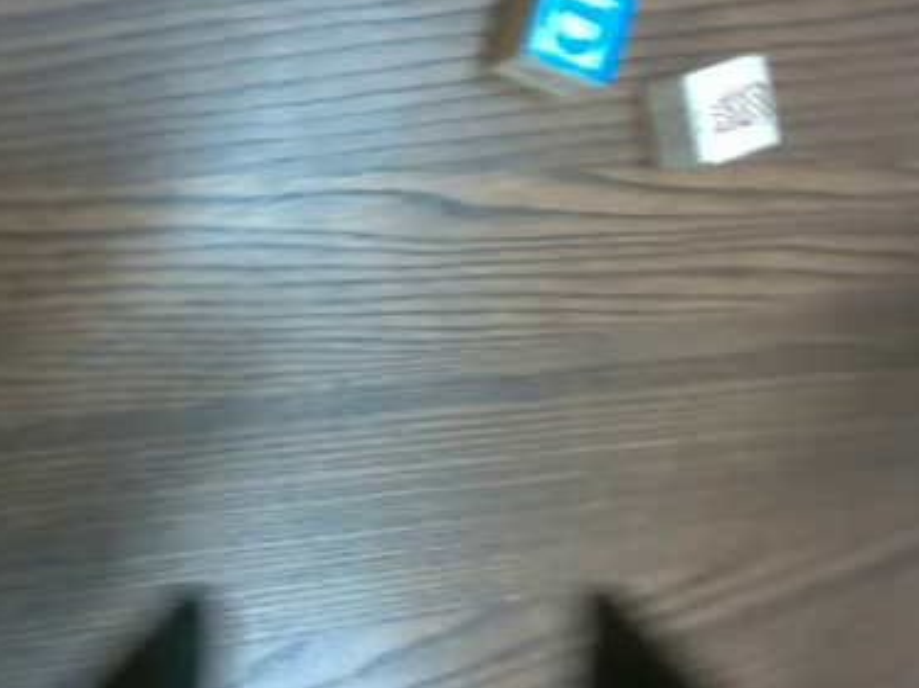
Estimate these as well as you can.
Should a hand pushing the blue-print block at (572,28) toward the gripper rest on its left side, camera's view?
(1) no
(2) yes
=> 1
If someone behind the camera can't find the blue-print block at (572,28), should I say check to the right or left of the green-print block at (720,109)?
(1) left
(2) right
=> 1
If the gripper pulled the green-print block at (720,109) sideways toward itself, which way would the green-print block at (720,109) slide, right or left, from the camera's view?
(1) left
(2) right
=> 1
